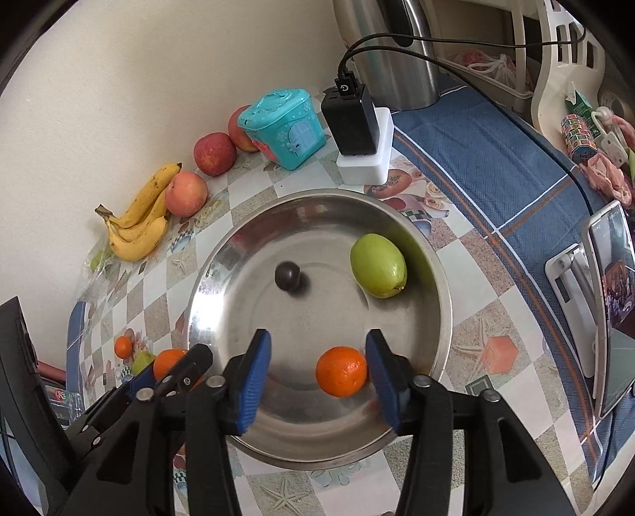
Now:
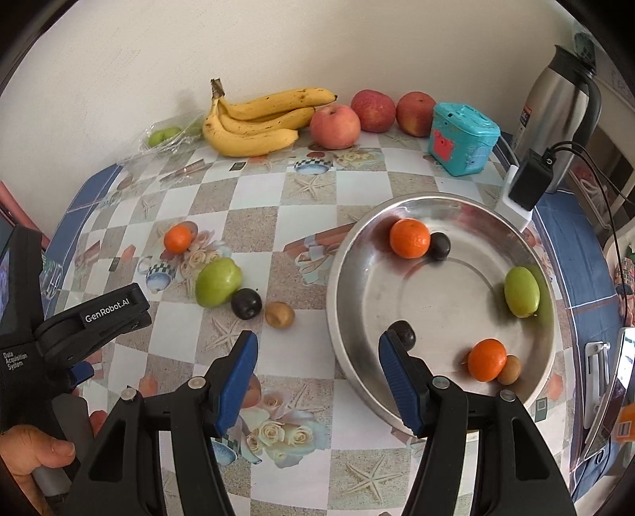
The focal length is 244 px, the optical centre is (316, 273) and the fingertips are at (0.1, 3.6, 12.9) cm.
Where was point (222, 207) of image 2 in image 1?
[140, 309]
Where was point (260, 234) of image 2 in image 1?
[162, 320]
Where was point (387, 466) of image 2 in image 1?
[292, 487]
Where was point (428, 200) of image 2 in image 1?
[246, 226]
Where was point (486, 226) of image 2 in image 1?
[317, 210]
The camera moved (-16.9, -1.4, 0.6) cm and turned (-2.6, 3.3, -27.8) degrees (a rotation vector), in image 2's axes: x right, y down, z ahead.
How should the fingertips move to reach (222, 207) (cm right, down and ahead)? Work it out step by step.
Match in image 1: (140, 309)
Lens distortion: too large to triangulate
Depth ~ 29.0 cm
Right of the camera ~ -12.1 cm
Down from the camera ~ -8.5 cm
From the fingertips = (right, down, depth) - fingertips = (-12.1, -8.5, 29.0) - (0.1, 3.6, 12.9) = (-12.2, -12.1, 16.1) cm
Between the fingers? no
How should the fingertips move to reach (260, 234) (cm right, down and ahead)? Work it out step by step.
Match in image 1: (162, 320)
Lens distortion: too large to triangulate
Depth ~ 26.4 cm
Right of the camera ~ -6.3 cm
Down from the camera ~ -4.3 cm
From the fingertips = (right, down, depth) - fingertips = (-6.3, -4.3, 26.4) - (0.1, 3.6, 12.9) = (-6.4, -7.9, 13.5) cm
Between the fingers? no
